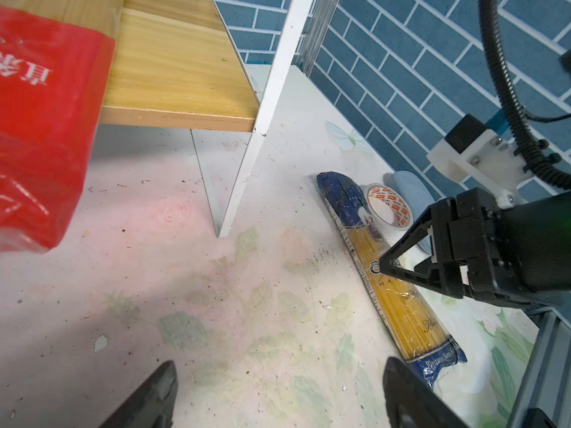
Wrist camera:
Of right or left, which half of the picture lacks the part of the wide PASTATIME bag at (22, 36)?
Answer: Right
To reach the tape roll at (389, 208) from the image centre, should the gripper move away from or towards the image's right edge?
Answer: Towards
